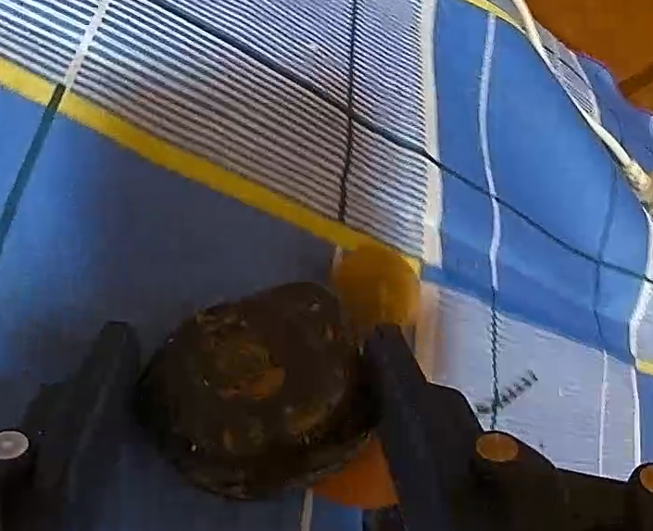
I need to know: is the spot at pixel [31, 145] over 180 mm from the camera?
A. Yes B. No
B. No
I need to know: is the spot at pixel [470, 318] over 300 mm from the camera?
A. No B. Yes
A. No
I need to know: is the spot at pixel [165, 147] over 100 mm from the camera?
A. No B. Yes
B. Yes
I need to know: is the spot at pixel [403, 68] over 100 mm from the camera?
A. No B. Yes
B. Yes
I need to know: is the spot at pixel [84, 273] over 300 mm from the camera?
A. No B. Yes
A. No
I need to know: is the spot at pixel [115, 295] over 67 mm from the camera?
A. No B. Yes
B. Yes
